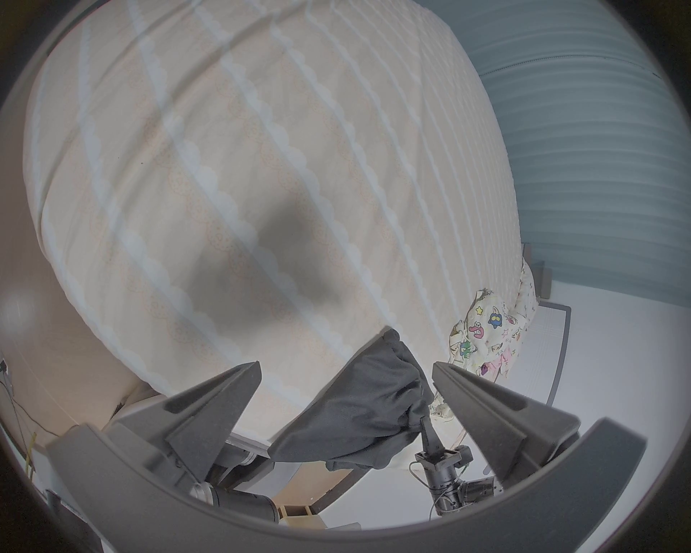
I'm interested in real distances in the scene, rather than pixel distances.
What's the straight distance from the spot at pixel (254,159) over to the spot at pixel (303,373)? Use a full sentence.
The distance separating the spot at pixel (254,159) and the spot at pixel (303,373) is roughly 0.214 m.
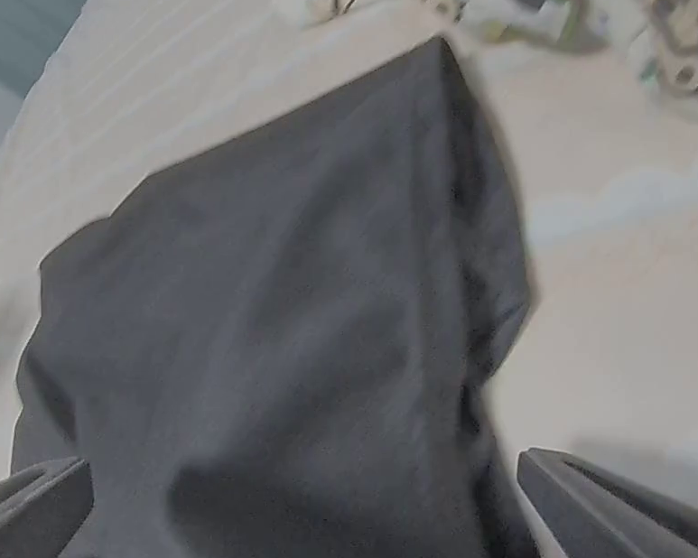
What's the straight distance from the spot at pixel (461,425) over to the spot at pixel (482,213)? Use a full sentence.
The distance separating the spot at pixel (461,425) and the spot at pixel (482,213) is roughly 0.066 m.
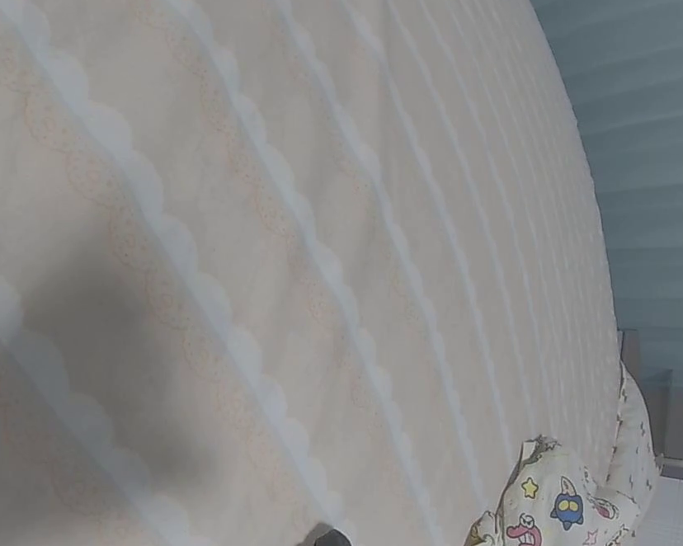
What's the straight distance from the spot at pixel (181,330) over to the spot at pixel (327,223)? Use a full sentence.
The distance separating the spot at pixel (181,330) and the spot at pixel (327,223) is roughly 0.113 m.
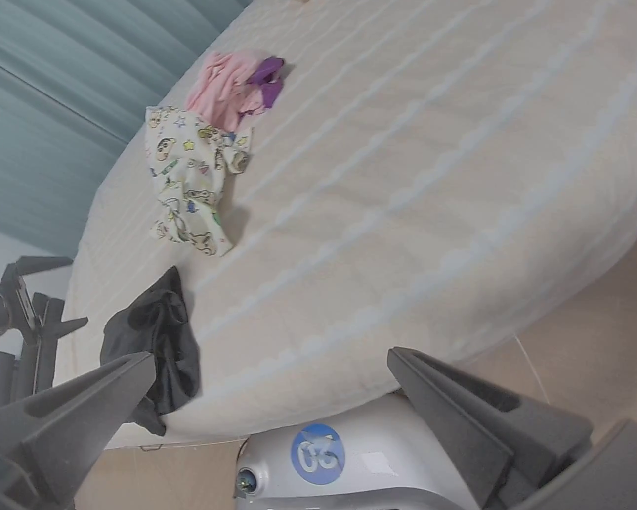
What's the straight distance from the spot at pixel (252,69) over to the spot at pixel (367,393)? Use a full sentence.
The distance separating the spot at pixel (252,69) and the spot at pixel (367,393) is roughly 0.512 m.
